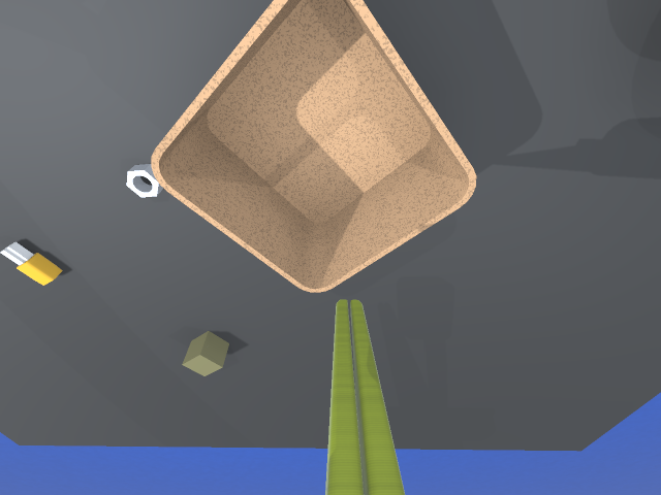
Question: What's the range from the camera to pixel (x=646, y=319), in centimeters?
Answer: It's 31.7 cm away.

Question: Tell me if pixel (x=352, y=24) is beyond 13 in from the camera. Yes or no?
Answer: no

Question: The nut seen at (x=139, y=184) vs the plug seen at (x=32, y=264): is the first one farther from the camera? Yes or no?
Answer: no

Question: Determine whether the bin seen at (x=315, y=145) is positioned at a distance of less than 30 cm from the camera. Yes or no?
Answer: yes

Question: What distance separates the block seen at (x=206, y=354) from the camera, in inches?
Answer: That's 12.2 in.

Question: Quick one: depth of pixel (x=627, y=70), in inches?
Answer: Maybe 7.1 in.

